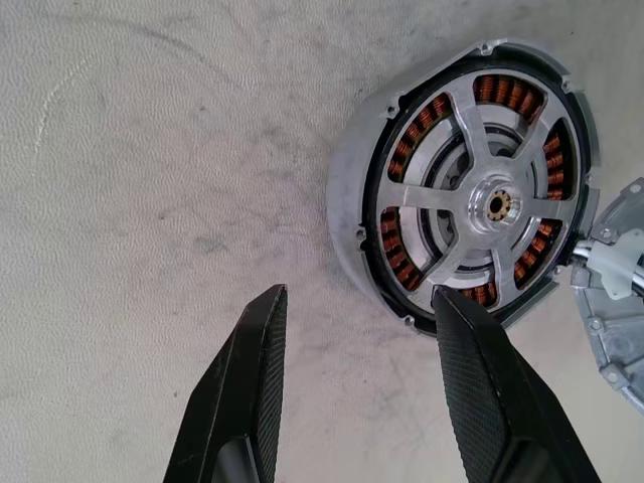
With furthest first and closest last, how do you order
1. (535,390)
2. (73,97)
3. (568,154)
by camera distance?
(568,154), (73,97), (535,390)

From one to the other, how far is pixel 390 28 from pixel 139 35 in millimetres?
81

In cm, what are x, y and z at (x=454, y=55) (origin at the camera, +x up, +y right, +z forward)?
(6.3, 4.6, 13.3)

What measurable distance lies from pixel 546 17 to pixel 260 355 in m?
0.178

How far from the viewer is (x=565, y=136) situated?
14.8 cm

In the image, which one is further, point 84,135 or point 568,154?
point 568,154

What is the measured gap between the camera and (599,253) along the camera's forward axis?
0.140 metres

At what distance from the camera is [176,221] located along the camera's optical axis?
126 millimetres

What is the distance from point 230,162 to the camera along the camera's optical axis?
0.417ft

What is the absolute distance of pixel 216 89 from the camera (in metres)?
0.120

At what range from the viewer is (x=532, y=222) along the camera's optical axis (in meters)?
0.153

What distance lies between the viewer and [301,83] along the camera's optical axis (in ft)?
0.422

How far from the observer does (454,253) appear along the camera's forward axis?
0.141m

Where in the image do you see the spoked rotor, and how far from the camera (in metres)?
(493, 201), 0.141 metres

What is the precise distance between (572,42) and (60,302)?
0.724 ft

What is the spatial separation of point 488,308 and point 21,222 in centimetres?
16.1

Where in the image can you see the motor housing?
[458,185]

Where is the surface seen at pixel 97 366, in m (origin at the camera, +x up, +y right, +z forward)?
(-0.041, -0.072, 0.128)

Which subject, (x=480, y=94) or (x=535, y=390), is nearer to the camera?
(x=535, y=390)
